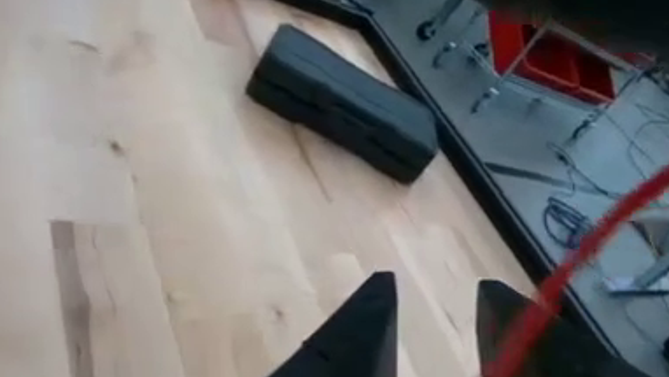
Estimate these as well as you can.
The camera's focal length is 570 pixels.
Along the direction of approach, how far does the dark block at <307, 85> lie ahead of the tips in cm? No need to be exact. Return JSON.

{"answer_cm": 34}

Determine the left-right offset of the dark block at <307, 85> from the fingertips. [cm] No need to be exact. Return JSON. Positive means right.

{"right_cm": -7}

